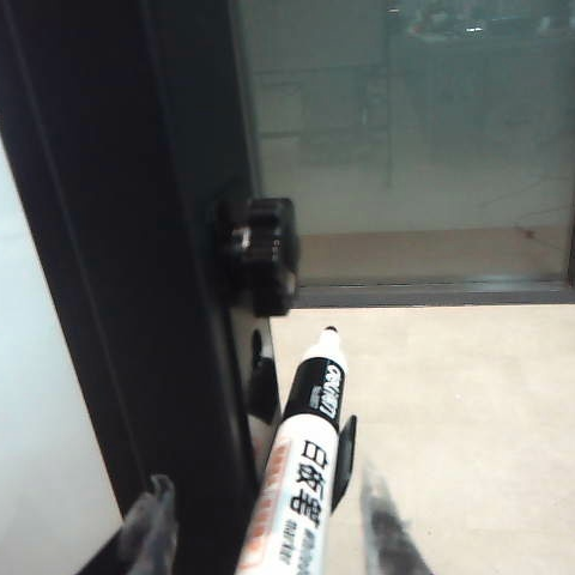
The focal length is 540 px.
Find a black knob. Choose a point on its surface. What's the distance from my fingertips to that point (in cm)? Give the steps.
Where the fingertips would meet: at (266, 497), depth ≈ 9.6 cm
Black knob: at (264, 240), depth ≈ 9.5 cm
Forward = object depth - fingertip depth = 9.5 - 9.6 = -0.1 cm
Right of the fingertips ≈ 0.0 cm
Down from the fingertips ≈ -4.5 cm
Straight-line distance = √(forward² + right² + down²) = √((-0.1)² + 0.0² + (-4.5)²) = 4.5 cm
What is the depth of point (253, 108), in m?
1.650
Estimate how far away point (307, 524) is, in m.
0.100
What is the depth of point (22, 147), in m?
0.082
